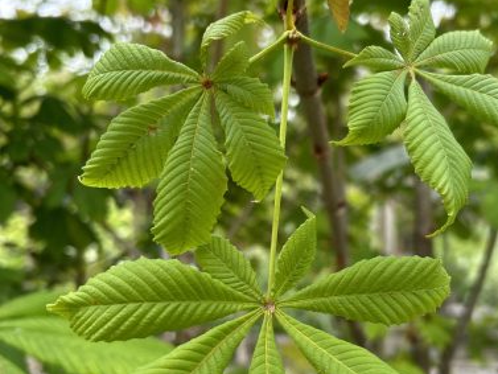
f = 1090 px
Can you estimate how long the green leaflet at pixel (147, 300) is? (Unit: centimetres) 10.0 cm.
What gripper opening do I need for the green leaflet at pixel (147, 300)? (Unit: centimetres) 3.7 cm.
Find the distance between the green leaflet at pixel (147, 300) and the camera. (Unit: centimetres) 53.0 cm.
